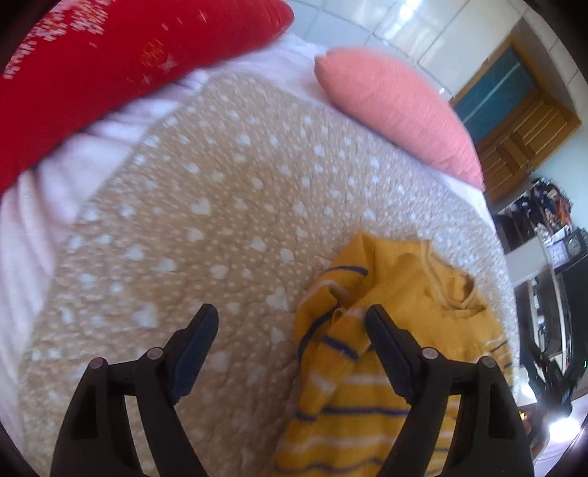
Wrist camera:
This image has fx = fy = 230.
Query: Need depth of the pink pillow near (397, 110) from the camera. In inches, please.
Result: That's 11.8 in.
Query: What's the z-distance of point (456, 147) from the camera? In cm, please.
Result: Somewhere near 31.7 cm.
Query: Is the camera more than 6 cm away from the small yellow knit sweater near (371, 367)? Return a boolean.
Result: true
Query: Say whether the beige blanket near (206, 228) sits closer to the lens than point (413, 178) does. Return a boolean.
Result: true
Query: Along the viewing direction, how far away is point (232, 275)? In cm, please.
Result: Around 15.9 cm.
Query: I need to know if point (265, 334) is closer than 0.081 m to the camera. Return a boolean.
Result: false
